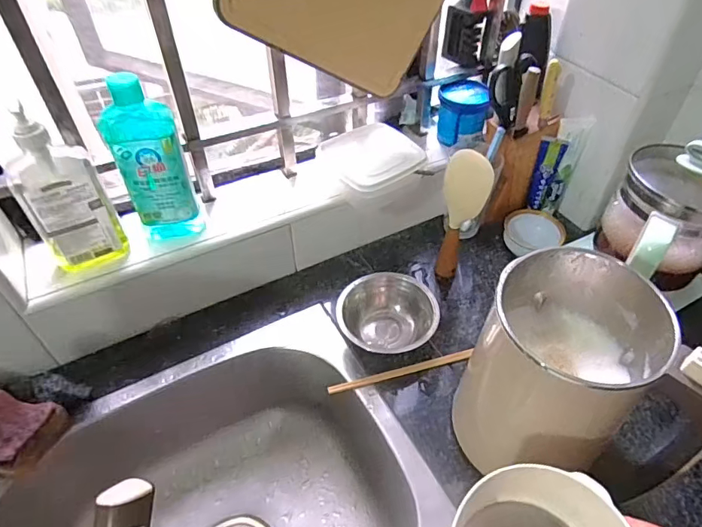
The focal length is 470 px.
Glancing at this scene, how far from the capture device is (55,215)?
0.557 m

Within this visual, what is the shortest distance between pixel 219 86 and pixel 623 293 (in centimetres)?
70.8

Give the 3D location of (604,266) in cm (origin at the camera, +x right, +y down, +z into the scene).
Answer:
(25.3, 0.3, 45.2)

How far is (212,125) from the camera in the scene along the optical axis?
0.657m

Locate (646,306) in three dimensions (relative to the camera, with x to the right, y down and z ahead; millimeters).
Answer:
(282, 41, 428)

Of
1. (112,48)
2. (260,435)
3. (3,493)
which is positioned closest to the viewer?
(3,493)

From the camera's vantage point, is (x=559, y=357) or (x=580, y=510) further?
(x=559, y=357)

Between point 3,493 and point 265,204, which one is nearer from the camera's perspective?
point 3,493

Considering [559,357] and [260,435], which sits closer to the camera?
[559,357]

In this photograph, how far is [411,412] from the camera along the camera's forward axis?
59.0 cm

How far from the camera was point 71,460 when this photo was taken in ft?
2.014

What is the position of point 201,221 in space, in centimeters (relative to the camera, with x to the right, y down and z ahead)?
(-21.0, -5.9, 69.3)

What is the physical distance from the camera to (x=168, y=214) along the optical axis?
0.625 m

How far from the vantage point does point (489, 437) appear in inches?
19.67

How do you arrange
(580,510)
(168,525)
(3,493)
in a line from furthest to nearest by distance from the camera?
(168,525) > (3,493) > (580,510)

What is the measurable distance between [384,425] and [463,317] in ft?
0.676

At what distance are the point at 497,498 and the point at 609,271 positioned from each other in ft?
0.786

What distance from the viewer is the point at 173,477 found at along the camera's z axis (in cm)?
69.2

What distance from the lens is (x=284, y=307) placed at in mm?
722

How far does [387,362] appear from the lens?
0.646m

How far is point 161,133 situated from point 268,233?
8.27 inches

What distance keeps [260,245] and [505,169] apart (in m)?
0.407

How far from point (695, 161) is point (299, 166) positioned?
546 millimetres
